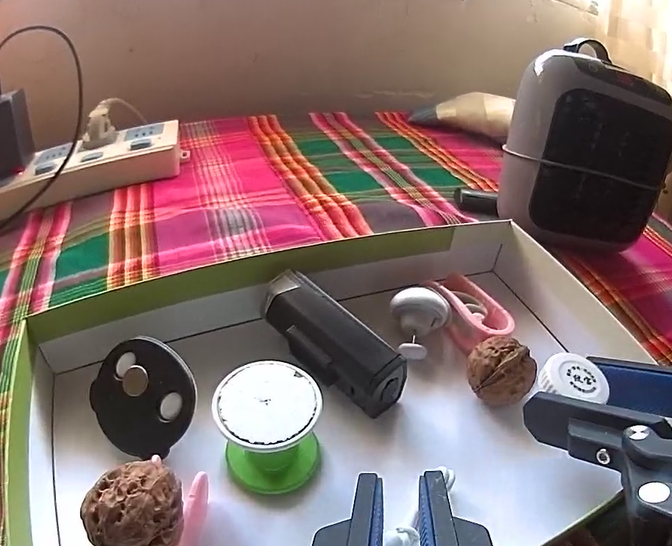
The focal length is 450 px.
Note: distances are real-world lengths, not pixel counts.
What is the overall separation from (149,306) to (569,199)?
0.798 feet

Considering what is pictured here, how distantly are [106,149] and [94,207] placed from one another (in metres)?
0.062

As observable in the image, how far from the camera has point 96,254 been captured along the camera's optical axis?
24.8 cm

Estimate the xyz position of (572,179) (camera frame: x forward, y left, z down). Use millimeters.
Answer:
(251, -141, -64)

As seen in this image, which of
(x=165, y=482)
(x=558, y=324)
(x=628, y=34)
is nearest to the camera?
(x=165, y=482)

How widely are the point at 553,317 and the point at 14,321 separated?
0.284 meters

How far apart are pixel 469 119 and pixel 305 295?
1.180ft

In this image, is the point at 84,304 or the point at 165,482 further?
the point at 84,304

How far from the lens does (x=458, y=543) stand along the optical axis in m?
0.077

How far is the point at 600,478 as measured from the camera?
5.72 inches

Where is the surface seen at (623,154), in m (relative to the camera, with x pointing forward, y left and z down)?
(0.237, -0.173, -0.084)

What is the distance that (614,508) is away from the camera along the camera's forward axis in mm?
134

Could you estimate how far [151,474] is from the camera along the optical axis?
0.330 ft

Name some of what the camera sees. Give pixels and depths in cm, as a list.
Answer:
- shallow white tray (52, 459): 14.0 cm
- black cylinder (336, 352): 16.1 cm
- black disc (144, 396): 14.6 cm
- pink clip (195, 513): 11.8 cm
- white hook (420, 312): 19.1 cm
- green-based spool (269, 415): 12.8 cm

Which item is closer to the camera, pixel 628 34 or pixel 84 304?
pixel 84 304

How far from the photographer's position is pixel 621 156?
9.38 inches

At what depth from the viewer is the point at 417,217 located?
292 mm

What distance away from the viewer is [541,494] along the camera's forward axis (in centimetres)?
14.1
